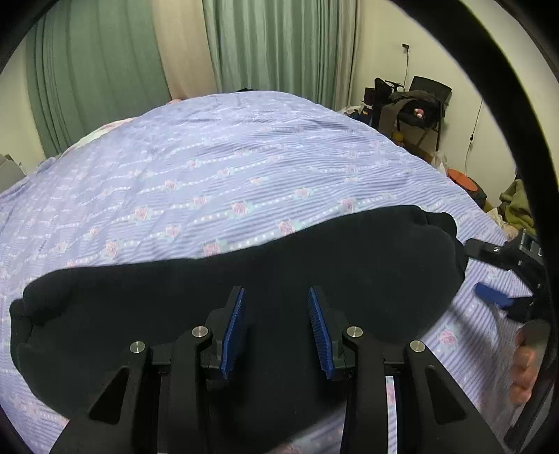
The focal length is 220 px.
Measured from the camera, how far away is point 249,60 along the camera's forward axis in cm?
137.7

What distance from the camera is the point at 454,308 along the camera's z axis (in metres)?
0.149

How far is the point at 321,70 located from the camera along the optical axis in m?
1.614

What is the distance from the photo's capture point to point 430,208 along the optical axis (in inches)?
10.54

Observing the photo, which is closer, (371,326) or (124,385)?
(124,385)

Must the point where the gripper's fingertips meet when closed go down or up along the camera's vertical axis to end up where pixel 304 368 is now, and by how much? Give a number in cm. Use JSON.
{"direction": "down", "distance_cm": 4.4}

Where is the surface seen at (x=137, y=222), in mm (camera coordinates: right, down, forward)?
(-175, -17, 227)

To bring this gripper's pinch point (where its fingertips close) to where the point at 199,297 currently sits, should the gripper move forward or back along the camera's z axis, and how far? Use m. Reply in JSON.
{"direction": "forward", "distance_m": 0.023}

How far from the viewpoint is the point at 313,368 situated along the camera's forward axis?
109 mm

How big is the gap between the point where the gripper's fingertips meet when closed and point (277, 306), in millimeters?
19

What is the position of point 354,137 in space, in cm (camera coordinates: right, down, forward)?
(18.2, -23.3, 44.5)

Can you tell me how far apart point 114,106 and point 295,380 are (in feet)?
7.059

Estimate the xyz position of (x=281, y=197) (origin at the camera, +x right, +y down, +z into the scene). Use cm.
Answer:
(0.5, -4.6, 25.9)

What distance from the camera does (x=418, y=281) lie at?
0.145m

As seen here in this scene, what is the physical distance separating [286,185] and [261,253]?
13.1cm

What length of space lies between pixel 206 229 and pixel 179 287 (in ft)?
0.257

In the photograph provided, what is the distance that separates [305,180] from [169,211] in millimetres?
184

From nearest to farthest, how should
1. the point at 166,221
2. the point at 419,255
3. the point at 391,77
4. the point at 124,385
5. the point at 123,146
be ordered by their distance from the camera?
the point at 124,385 → the point at 419,255 → the point at 166,221 → the point at 123,146 → the point at 391,77

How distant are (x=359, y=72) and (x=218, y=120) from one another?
7.310ft

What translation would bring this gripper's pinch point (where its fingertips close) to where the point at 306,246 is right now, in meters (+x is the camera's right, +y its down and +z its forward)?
(0.025, -0.025, 0.051)

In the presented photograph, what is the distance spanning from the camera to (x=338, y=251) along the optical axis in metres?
0.175

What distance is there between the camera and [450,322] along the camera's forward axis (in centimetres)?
14.1

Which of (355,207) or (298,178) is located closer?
(355,207)

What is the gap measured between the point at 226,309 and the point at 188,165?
29.6cm

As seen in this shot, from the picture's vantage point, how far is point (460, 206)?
283 mm

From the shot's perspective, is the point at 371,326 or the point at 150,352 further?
the point at 371,326

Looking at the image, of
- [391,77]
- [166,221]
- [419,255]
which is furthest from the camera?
[391,77]
